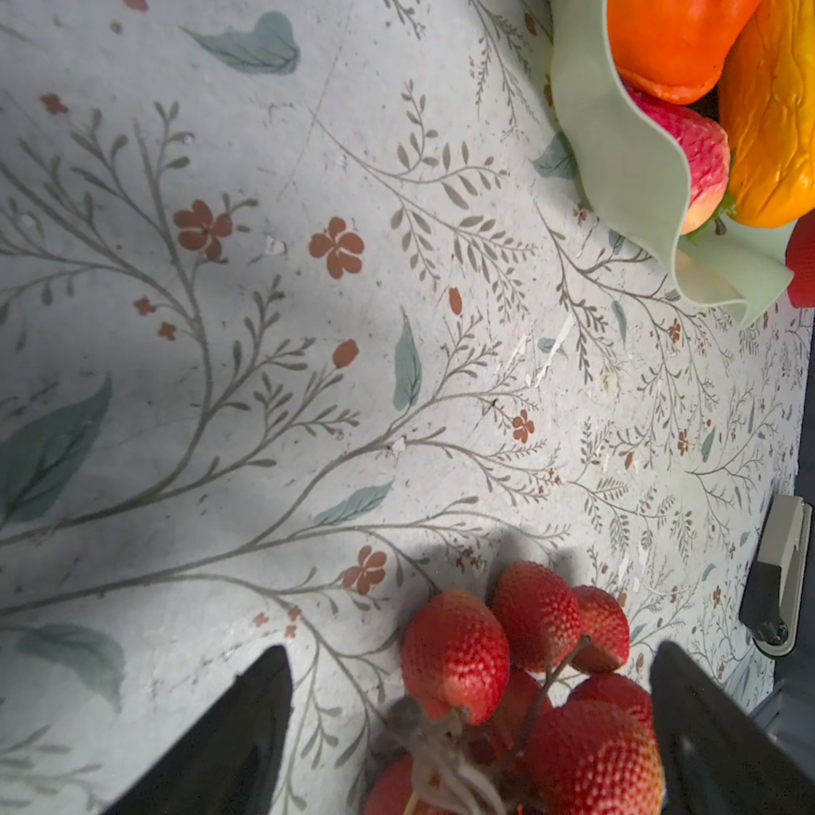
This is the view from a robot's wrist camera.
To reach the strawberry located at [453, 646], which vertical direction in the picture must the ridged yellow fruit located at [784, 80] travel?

down

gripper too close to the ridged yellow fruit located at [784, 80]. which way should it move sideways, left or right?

left

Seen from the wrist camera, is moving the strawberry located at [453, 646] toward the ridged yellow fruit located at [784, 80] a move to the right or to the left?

right

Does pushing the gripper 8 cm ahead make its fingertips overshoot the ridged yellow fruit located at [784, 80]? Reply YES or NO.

NO

